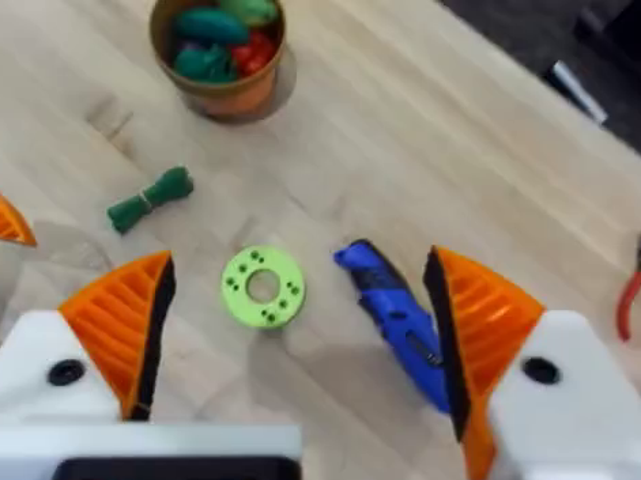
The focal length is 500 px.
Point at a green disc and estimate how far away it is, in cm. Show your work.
Pixel: (260, 314)
Opposite edges: (222, 287), (304, 287)
Apparent size = 304 - 222 = 82 px
Real size ≈ 8.6 cm
Distance from the camera = focal length * real size / apparent size = 500 * 8.6 / 82 = 52.4 cm
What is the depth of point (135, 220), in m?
0.550
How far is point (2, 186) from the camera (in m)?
0.562
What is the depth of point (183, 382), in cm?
52.7
